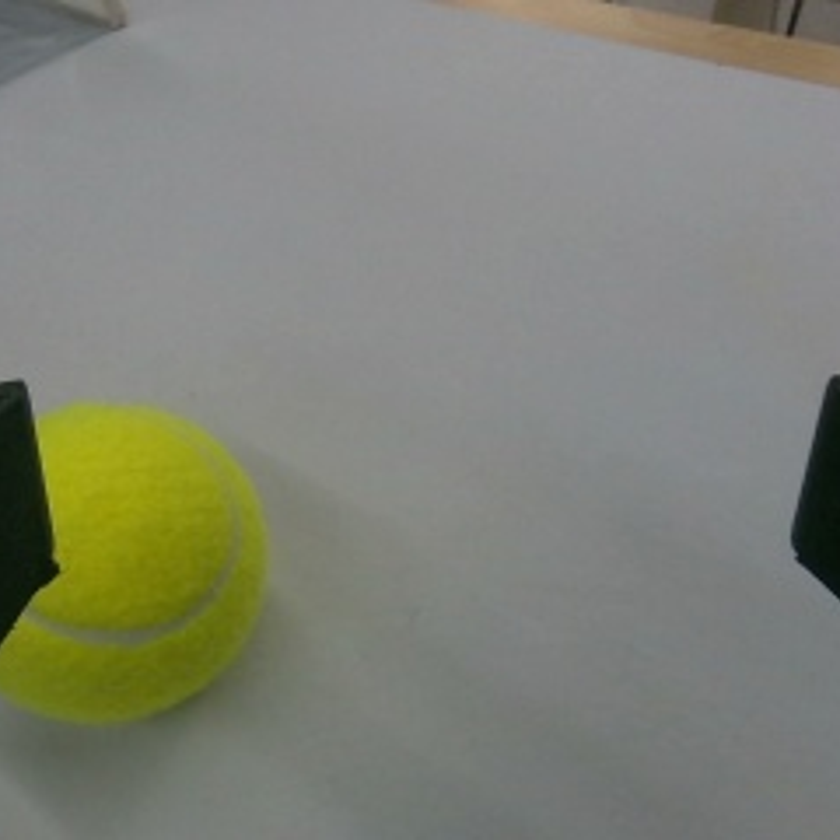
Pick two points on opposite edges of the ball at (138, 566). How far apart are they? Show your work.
Actual size ~ 6.0 cm
Opposite edges: (105, 722), (171, 418)
Size in pixels = sqrt((171 - 105)**2 + (722 - 418)**2) = 311 px
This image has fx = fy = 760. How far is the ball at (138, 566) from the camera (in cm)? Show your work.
Distance from the camera = focal length * actual size / size in pixels = 760 * 6.0 / 311 = 14.7 cm
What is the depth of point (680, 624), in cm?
18.3
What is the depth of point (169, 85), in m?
0.388
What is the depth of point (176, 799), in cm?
16.3
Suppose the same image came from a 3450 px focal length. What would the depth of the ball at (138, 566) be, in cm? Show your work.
Distance from the camera = focal length * actual size / size in pixels = 3450 * 6.0 / 311 = 66.6 cm
